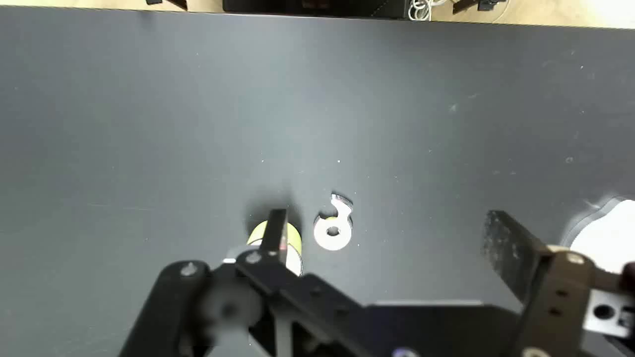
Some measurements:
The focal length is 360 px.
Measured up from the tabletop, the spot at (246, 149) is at 0.000 metres.
